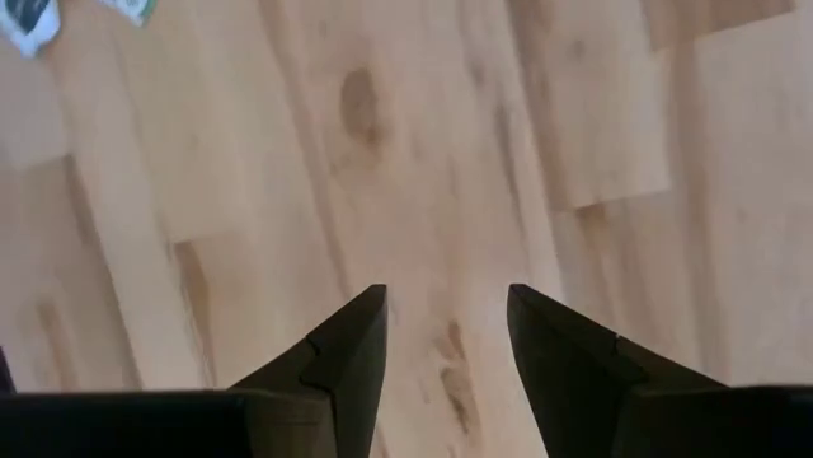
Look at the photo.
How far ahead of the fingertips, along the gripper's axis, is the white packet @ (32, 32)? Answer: 12.4 cm
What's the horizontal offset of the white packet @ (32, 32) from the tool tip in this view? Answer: left 19.8 cm
